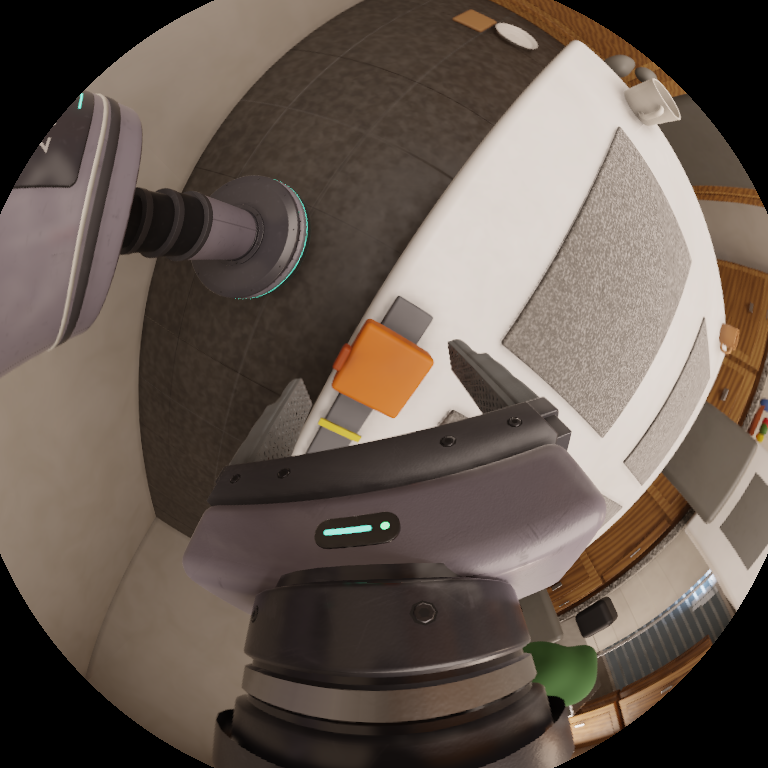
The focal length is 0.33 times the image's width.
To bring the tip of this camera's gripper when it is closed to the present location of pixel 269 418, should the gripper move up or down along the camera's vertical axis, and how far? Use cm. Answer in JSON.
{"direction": "down", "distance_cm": 2.7}

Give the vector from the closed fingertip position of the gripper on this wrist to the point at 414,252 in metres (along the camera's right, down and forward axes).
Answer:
(0.037, -0.129, 0.051)

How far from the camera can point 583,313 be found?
255 millimetres

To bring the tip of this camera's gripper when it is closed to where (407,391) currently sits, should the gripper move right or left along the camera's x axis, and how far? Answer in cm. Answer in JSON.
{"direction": "right", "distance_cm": 2.9}

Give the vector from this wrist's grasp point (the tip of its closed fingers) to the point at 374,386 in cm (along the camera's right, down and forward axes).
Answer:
(-0.4, 1.0, 5.8)

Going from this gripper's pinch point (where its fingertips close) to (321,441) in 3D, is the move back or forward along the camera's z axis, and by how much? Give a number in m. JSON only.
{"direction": "forward", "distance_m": 0.126}

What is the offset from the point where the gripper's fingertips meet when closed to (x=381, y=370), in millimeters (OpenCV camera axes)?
(3, -5, 52)

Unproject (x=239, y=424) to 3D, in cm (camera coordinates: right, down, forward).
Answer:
(-76.4, 21.4, 117.8)

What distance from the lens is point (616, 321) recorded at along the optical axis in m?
0.26

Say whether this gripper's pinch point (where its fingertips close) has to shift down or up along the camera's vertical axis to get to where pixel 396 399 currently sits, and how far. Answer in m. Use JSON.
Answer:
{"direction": "down", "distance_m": 0.023}

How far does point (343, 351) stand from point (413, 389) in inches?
3.12

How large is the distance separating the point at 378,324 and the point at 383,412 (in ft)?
0.29

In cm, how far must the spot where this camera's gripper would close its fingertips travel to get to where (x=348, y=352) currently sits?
4.3

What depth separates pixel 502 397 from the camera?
3.85 inches

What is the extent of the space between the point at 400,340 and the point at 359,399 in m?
0.07

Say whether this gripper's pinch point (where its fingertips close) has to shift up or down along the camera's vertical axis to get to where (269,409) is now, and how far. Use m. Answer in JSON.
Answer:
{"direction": "down", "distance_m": 0.023}

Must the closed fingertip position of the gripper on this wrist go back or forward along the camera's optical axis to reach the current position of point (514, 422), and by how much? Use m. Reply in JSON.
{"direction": "back", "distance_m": 0.120}

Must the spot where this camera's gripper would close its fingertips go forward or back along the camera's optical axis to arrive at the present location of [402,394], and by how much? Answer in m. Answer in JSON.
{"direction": "forward", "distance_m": 0.063}

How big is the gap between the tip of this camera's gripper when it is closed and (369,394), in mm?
65

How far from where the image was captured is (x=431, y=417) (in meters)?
0.32
